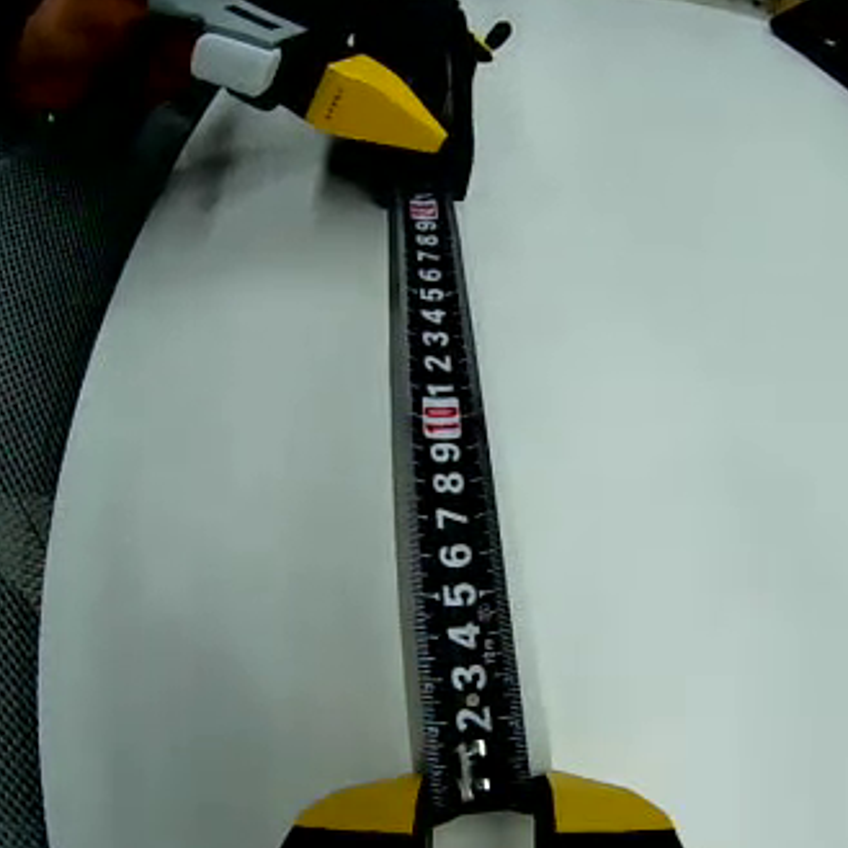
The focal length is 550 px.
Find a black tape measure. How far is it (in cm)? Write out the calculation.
Position in the image: (454, 583)
Endpoints: (403, 507), (493, 498)
Size in the image = √((493 − 403)² + (507 − 498)²) = 90 px
True size ≈ 2.1 cm
Distance from the camera = focal length × true size / size in the image = 550 × 2.1 / 90 = 12.8 cm
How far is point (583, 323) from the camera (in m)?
0.17
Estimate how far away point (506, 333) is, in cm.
17.2
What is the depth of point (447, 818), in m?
0.10
